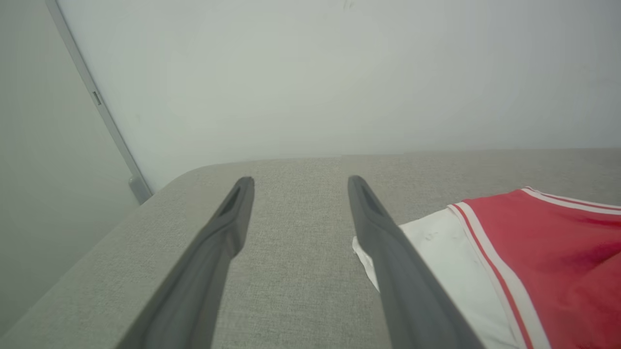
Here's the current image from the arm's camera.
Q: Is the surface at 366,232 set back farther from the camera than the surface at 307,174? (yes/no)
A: No
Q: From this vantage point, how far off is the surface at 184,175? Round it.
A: ~49 centimeters
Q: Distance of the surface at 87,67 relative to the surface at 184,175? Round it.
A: ~49 centimeters
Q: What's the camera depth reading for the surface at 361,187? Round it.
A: ~10 centimeters
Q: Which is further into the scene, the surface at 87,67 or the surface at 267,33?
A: The surface at 87,67
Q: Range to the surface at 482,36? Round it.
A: ~46 centimeters
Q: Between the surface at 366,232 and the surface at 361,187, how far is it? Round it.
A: ~2 centimeters
